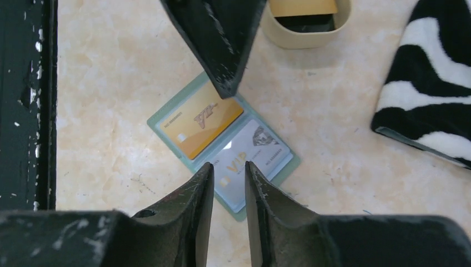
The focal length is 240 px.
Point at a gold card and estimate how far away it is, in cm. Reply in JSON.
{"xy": [205, 115], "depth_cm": 27.8}
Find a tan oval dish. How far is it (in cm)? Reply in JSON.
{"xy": [288, 39], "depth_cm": 27.9}
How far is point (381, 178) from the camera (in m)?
0.295
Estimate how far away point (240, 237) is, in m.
0.273
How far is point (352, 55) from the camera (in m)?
0.314
